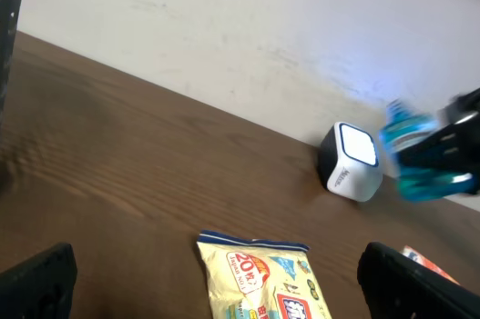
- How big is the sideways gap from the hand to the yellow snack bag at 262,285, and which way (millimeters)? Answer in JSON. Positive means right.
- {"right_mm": 43}
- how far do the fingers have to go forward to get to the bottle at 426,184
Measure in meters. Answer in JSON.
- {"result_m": 0.24}
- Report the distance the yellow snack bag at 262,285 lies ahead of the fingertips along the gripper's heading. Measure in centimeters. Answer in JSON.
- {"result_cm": 11}
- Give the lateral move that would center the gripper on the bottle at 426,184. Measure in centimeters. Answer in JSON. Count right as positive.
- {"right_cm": 27}
